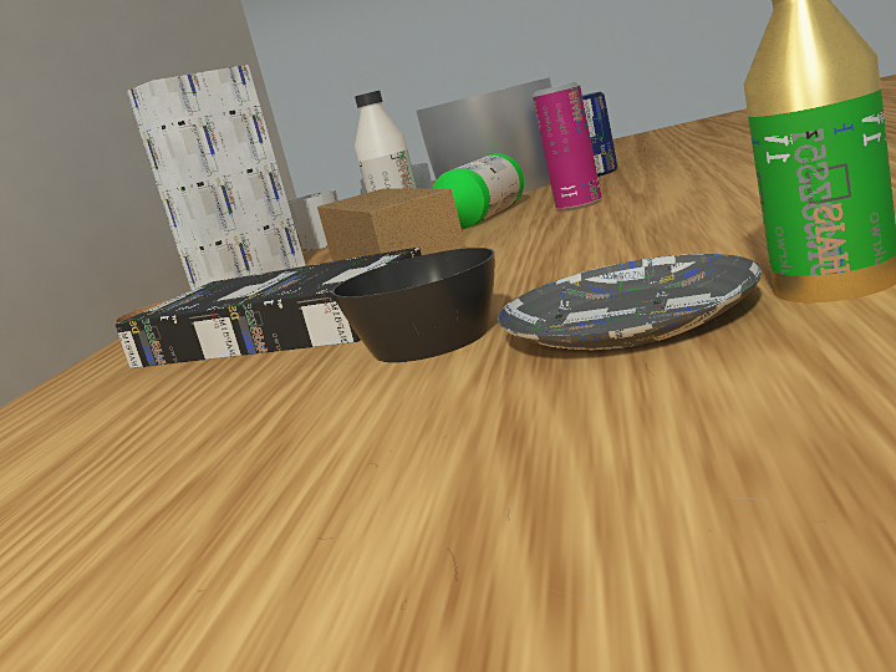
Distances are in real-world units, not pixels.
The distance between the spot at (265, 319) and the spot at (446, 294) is 18.6 cm.
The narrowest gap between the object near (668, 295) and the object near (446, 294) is 1.4 cm.
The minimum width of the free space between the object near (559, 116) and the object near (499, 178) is 7.3 cm.
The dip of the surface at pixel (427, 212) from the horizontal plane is 90 degrees.
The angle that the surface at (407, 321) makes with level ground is 72 degrees.
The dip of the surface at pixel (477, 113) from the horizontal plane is 89 degrees.
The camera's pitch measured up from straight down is 75 degrees.
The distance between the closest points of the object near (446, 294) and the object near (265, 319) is 1.7 cm.
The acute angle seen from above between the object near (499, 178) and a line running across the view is 62 degrees.
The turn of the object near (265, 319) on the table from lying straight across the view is 24 degrees.
